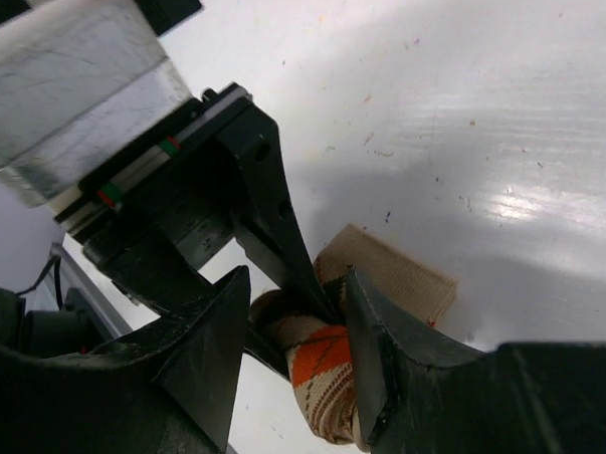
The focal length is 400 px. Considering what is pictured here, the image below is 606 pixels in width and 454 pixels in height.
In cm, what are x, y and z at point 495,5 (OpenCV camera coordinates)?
(9.6, -11.0, 19.2)

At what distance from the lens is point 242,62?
1.190 feet

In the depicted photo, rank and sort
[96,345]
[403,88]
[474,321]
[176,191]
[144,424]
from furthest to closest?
[96,345]
[403,88]
[474,321]
[176,191]
[144,424]

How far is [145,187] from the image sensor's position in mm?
126

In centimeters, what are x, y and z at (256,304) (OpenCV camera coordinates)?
(-2.4, 4.0, 20.3)

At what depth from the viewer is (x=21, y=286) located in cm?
70.9

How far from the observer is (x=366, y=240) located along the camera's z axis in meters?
0.218

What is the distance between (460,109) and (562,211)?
0.233 ft

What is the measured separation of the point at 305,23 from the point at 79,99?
0.891 feet

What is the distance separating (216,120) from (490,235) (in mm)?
126

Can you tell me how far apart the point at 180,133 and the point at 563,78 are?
15.8 centimetres

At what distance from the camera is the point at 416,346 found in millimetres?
77

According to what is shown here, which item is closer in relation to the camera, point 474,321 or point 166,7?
point 166,7

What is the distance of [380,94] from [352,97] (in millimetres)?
23

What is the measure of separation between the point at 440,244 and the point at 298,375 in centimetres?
9.0

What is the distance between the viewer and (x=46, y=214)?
0.707m

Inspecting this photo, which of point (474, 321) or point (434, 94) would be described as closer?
point (474, 321)

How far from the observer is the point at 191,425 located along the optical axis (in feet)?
0.267

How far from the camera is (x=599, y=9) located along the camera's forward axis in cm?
15.9

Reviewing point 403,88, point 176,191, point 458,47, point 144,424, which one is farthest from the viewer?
point 403,88

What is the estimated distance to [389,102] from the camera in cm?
22.9

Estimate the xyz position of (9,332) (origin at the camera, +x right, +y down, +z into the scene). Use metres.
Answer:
(-0.310, 0.112, 0.418)

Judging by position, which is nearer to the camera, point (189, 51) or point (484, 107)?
point (484, 107)
